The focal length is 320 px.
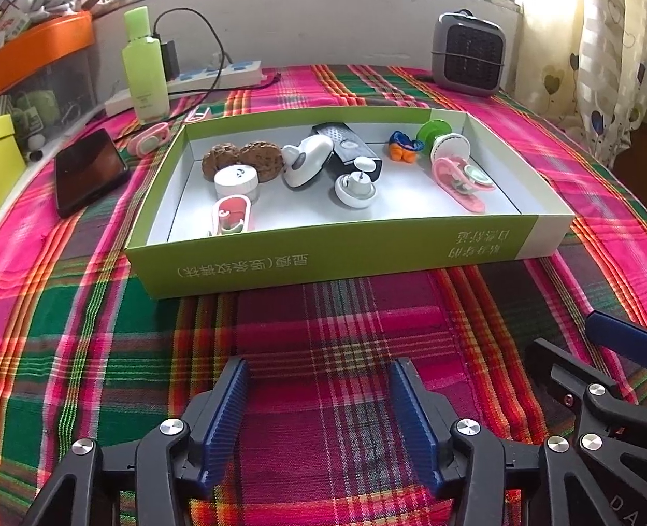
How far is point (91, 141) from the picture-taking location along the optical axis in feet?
0.903

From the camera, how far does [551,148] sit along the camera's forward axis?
0.301 metres

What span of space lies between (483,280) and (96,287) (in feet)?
0.720

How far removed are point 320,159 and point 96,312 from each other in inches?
6.18

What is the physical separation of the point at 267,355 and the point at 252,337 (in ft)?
0.038

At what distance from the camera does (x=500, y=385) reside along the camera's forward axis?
11.6cm

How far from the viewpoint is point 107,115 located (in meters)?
0.385

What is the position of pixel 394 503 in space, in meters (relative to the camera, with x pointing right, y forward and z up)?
(0.026, 0.087, -0.084)

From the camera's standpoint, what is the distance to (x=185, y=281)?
0.135 metres

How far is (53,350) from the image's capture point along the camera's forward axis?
0.400 feet

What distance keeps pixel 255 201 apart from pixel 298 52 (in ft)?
1.691

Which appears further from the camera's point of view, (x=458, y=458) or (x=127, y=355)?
(x=127, y=355)

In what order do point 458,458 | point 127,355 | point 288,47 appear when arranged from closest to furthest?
point 458,458
point 127,355
point 288,47

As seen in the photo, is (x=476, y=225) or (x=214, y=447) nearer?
(x=214, y=447)

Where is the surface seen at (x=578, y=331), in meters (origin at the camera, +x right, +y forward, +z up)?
(0.142, 0.132, -0.035)

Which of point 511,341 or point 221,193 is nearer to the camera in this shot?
point 511,341

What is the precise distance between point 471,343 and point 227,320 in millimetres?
113

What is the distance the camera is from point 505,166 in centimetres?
20.6

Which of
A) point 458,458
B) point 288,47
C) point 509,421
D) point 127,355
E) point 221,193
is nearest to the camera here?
point 458,458

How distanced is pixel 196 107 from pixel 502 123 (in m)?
0.386

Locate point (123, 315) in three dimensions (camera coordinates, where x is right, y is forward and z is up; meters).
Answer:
(-0.103, 0.140, -0.026)

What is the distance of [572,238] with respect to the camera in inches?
7.28

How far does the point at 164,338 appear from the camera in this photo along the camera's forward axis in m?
0.132
